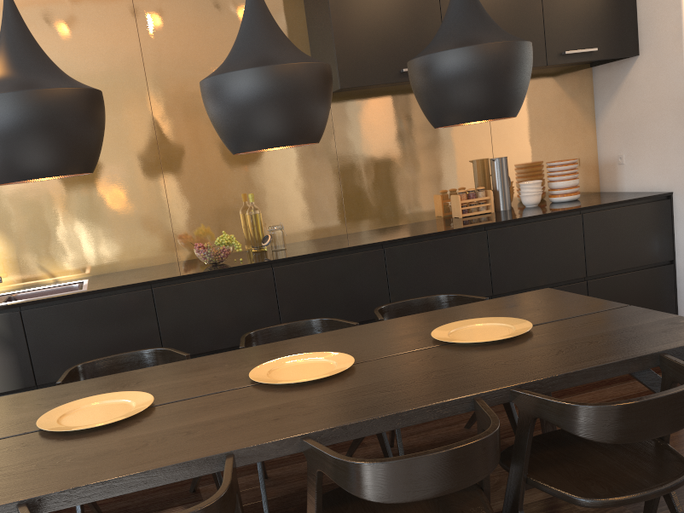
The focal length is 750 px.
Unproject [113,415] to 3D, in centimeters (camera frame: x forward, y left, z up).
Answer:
(228, 70, -49)

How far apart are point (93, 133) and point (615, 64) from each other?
3893mm

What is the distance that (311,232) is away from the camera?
15.5ft

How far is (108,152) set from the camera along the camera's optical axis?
171 inches

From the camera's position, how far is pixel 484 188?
16.1ft

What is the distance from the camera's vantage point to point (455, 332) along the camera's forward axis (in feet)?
9.02

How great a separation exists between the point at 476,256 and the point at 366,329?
150 cm

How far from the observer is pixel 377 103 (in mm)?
4799

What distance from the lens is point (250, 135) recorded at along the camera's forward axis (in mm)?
2251

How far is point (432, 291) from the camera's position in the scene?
4.25 metres

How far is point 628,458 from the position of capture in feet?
7.11

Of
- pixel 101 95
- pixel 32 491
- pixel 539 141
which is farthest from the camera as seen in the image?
pixel 539 141

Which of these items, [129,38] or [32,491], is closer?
[32,491]

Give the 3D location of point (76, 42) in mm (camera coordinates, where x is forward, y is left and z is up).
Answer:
(4243, 1472, 1184)

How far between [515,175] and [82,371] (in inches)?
126

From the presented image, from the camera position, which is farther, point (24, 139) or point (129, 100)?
point (129, 100)

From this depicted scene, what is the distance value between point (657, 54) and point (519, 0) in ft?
2.98

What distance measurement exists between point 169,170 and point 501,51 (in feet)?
8.36

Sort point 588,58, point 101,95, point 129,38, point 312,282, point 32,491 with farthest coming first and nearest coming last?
1. point 588,58
2. point 129,38
3. point 312,282
4. point 101,95
5. point 32,491

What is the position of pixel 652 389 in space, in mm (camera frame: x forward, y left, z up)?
(2310, -951, -410)

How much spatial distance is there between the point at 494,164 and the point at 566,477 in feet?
10.1

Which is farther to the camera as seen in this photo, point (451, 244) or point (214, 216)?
point (214, 216)

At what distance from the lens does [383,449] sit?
10.3 ft
